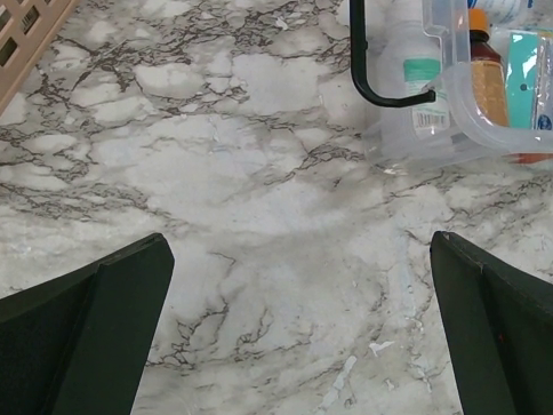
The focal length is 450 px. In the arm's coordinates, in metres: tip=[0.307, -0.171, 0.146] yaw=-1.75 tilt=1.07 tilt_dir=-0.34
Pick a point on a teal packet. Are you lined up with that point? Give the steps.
Teal packet: pixel (525, 40)
Where the gripper would land if lowered vertically: (248, 252)
Offset right in the image ≈ 0.184 m
Offset up in the image ≈ 0.145 m
Image right, in the arm's axes = (cos(yaw), sin(yaw)) = (cos(-1.75), sin(-1.75)) = (-0.178, -0.984)
Image up, in the arm's axes = (-sin(yaw), cos(yaw)) = (0.984, -0.178)
Move = offset right × image right + offset up × image up = 0.184 × (-0.178, -0.984) + 0.145 × (0.984, -0.178) = (0.110, -0.207) m
Target = tip + move = (0.307, -0.171) + (0.110, -0.207) = (0.417, -0.378) m
Distance to move = √(0.110² + (-0.207)²) = 0.234 m
Lined up (within 0.02 m)? 0.234 ≥ 0.02, so no
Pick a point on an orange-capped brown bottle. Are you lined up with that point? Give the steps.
Orange-capped brown bottle: pixel (489, 80)
Where the gripper would land if lowered vertically: (248, 252)
Offset right in the image ≈ 0.148 m
Offset up in the image ≈ 0.109 m
Image right, in the arm's axes = (cos(yaw), sin(yaw)) = (cos(-1.75), sin(-1.75)) = (-0.178, -0.984)
Image up, in the arm's axes = (-sin(yaw), cos(yaw)) = (0.984, -0.178)
Move = offset right × image right + offset up × image up = 0.148 × (-0.178, -0.984) + 0.109 × (0.984, -0.178) = (0.081, -0.165) m
Target = tip + move = (0.307, -0.171) + (0.081, -0.165) = (0.388, -0.336) m
Distance to move = √(0.081² + (-0.165)²) = 0.184 m
Lined up (within 0.02 m)? 0.184 ≥ 0.02, so no
